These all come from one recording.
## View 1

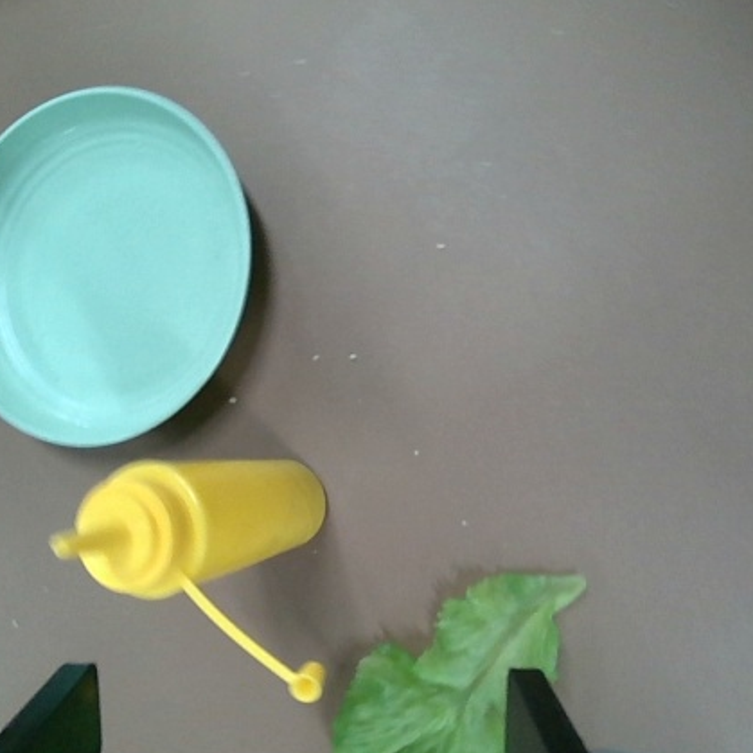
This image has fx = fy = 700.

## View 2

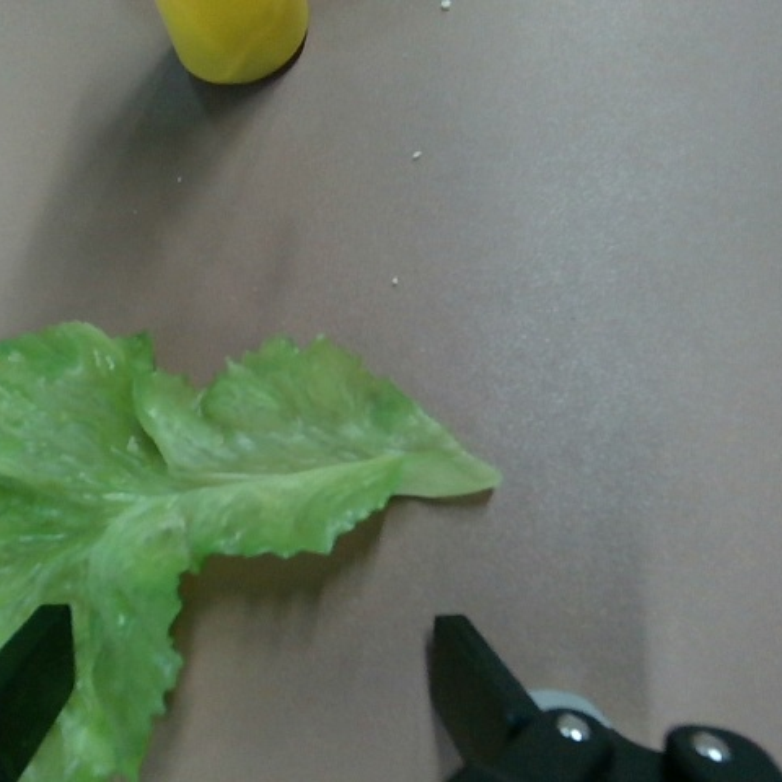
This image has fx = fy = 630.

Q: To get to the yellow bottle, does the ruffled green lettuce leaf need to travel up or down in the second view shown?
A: up
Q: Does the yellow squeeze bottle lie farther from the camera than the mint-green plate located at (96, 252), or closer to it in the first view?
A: closer
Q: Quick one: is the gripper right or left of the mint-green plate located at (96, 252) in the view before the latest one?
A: right
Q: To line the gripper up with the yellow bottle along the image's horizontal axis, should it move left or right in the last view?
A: left
